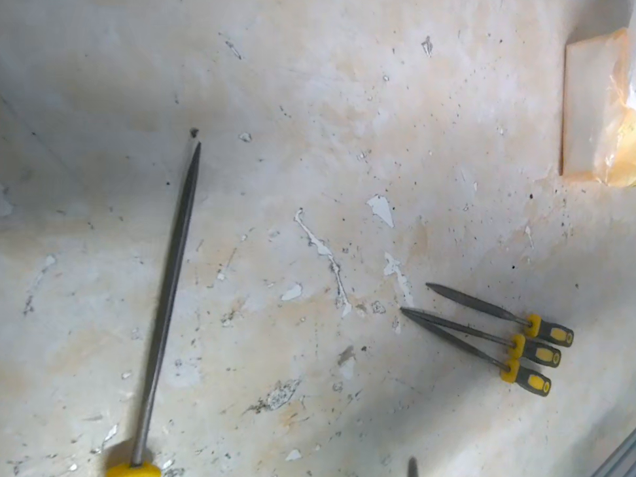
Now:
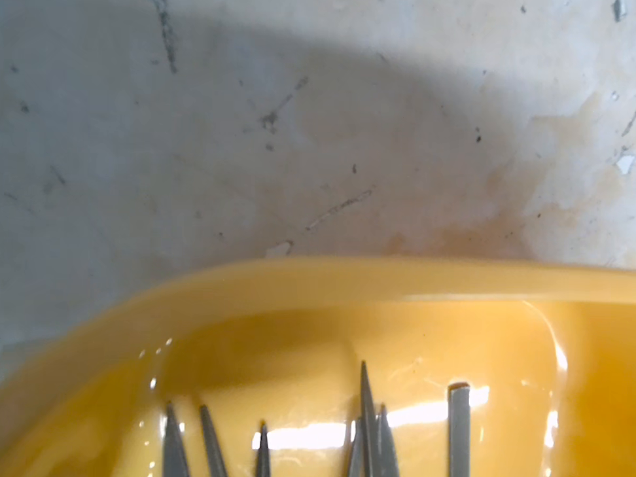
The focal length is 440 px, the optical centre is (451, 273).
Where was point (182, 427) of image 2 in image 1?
out of view
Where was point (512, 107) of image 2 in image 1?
out of view
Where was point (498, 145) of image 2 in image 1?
out of view
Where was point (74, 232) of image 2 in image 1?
out of view
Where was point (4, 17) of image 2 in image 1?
out of view
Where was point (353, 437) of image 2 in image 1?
out of view
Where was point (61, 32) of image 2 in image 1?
out of view
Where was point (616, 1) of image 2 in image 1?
out of view
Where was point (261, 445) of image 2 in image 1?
out of view
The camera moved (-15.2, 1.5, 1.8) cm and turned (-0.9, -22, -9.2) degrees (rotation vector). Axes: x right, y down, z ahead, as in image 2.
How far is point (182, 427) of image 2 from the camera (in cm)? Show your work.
Same point in image 1: out of view, so can't triangulate
Depth by eye ~ 11.9 cm
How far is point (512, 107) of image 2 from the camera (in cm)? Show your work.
Same point in image 1: out of view, so can't triangulate
Depth by eye ~ 13.7 cm
